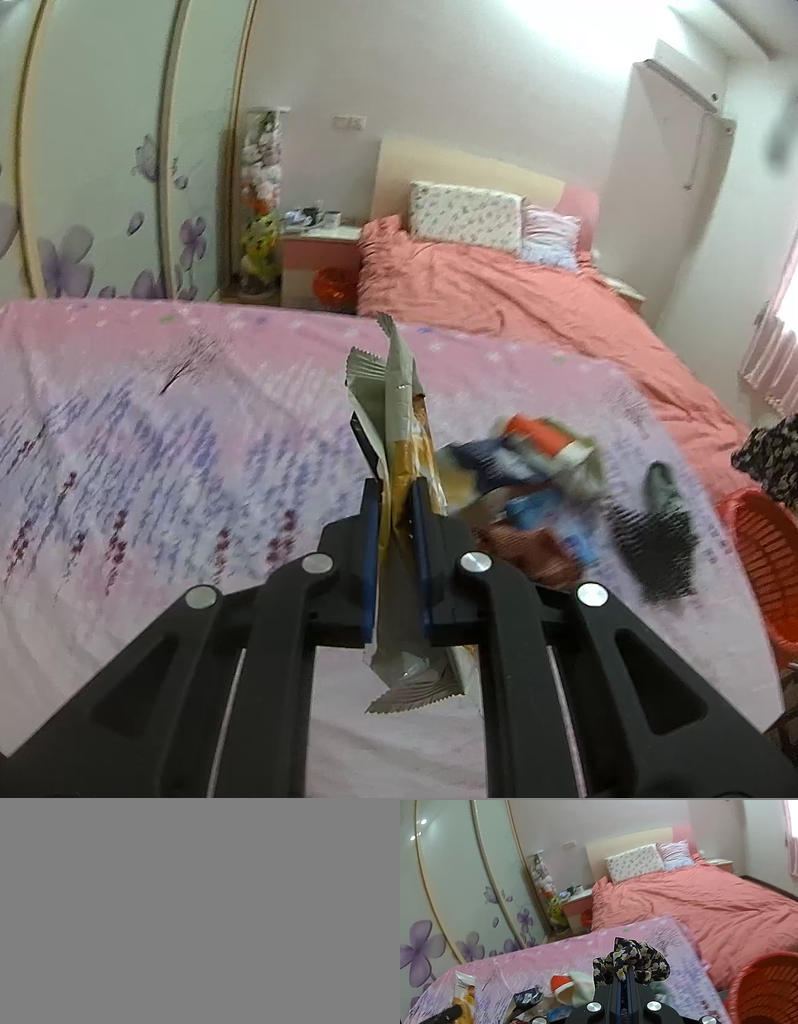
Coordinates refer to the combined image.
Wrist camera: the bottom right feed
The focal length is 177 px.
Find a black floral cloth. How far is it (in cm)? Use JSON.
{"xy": [633, 962], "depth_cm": 12.9}
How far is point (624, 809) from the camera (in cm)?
186.1
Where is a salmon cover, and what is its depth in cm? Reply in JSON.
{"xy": [695, 902], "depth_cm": 112.9}
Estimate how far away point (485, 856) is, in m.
1.15
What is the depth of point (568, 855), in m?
2.05
